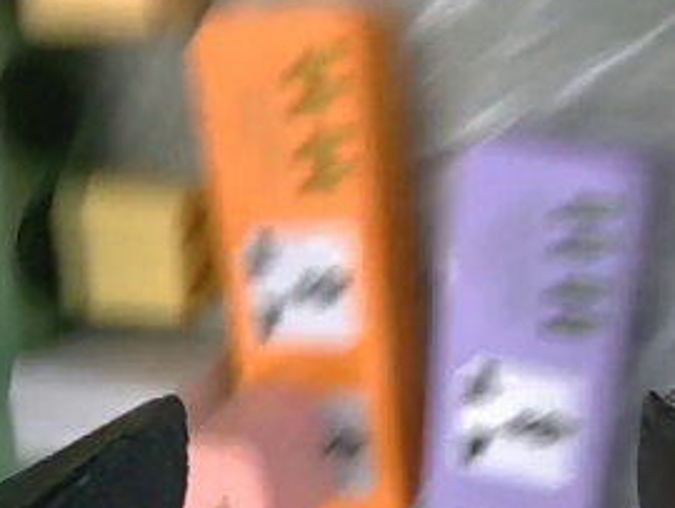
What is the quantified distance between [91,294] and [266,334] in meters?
0.062

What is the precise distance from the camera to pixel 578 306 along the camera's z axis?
0.840 feet

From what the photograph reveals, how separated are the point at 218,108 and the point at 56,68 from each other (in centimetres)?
6.6

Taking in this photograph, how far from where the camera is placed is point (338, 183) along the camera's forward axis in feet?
0.897

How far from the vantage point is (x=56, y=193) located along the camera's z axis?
317 millimetres

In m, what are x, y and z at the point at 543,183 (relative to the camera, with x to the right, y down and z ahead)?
(0.053, -0.018, 0.252)

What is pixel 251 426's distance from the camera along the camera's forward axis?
266mm

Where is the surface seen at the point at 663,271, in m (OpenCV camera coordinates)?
(0.094, 0.005, 0.276)

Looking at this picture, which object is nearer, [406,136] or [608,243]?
[608,243]

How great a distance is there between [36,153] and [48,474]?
0.214 m

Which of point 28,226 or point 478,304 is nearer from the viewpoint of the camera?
point 478,304

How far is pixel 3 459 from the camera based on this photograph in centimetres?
32.7

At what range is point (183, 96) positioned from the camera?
32.0 cm

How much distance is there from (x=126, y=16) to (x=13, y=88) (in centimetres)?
4.2

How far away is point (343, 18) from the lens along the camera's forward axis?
26.1cm

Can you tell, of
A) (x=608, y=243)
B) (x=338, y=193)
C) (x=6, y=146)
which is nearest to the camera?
(x=608, y=243)

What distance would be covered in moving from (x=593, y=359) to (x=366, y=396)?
0.225ft

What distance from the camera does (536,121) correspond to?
0.279 m

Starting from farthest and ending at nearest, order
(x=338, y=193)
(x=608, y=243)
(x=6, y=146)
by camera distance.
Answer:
(x=6, y=146)
(x=338, y=193)
(x=608, y=243)

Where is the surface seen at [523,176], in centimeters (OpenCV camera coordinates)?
(4.9, -2.0, 25.3)

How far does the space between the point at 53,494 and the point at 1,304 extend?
0.218 meters

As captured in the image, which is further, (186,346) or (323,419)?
(186,346)

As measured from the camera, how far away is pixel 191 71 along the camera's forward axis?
31.7 cm
